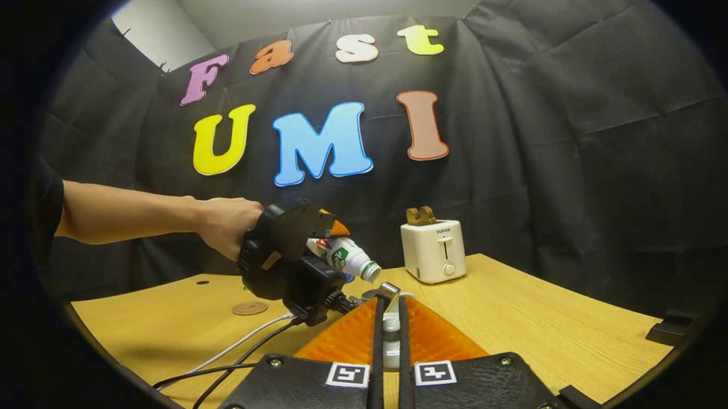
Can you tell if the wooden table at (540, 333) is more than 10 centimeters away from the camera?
yes
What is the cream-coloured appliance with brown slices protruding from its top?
A toaster
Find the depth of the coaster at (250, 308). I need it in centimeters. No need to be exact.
48
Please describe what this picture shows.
A person's arm extends a black hand-held device with a white bottle over a wooden table, near a gripper with orange fingers and a cream toaster, while colourful letters spelling "Fast UMI" hang on a black backdrop.
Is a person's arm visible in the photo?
Yes, a person's arm is visible.
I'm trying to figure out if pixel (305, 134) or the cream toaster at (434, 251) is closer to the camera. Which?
cream toaster at (434, 251)
